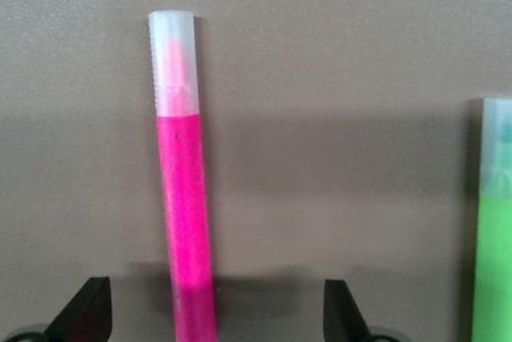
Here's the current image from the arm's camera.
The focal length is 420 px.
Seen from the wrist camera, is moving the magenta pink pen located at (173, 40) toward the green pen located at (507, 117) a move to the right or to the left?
right
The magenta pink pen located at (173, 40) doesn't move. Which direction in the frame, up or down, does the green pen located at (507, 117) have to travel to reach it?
up
